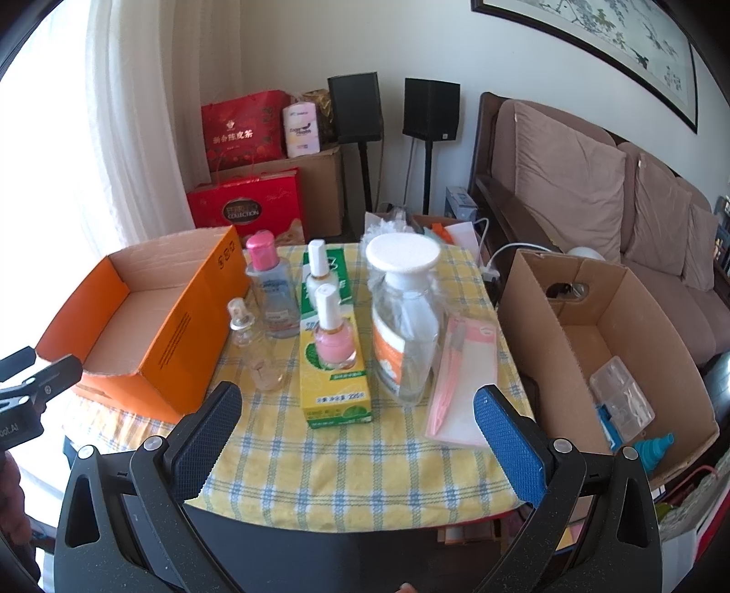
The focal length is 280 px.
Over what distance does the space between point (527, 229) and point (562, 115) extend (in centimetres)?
65.1

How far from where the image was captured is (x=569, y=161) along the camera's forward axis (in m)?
0.66

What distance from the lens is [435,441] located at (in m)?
0.19

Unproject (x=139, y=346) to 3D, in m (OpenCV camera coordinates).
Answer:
(-0.312, 0.062, 0.309)

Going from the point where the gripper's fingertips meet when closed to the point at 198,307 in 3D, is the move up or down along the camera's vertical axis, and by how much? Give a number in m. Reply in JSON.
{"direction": "up", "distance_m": 0.032}

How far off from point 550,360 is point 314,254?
0.26 meters

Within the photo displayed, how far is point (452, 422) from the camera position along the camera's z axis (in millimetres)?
204

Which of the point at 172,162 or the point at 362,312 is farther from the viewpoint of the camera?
the point at 172,162

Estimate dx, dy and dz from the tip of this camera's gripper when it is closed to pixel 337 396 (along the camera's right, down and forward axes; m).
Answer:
(-0.017, 0.038, 0.084)

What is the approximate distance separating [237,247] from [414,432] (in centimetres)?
30.7

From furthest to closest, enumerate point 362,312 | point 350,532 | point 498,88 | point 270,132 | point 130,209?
point 498,88, point 270,132, point 130,209, point 362,312, point 350,532

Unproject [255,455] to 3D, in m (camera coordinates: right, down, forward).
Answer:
(-0.090, 0.135, 0.210)

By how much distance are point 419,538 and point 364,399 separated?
132 mm

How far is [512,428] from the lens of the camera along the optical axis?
72 millimetres

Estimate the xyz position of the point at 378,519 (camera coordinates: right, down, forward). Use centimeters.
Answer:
(1.6, 16.5, 16.7)

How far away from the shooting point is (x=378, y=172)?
989 millimetres

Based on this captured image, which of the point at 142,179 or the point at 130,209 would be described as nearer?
the point at 130,209

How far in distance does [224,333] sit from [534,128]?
1033 millimetres

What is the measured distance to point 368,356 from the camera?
296 mm

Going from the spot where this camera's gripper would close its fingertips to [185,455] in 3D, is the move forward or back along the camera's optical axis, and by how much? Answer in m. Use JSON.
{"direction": "back", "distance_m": 0.071}

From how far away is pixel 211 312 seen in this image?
0.922 ft

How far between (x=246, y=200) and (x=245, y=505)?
0.69 m

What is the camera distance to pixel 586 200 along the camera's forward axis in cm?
67.6

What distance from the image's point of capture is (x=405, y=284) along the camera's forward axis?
0.598ft

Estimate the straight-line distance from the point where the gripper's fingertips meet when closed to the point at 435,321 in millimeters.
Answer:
87

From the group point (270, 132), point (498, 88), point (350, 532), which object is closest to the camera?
point (350, 532)

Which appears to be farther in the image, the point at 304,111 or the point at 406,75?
the point at 406,75
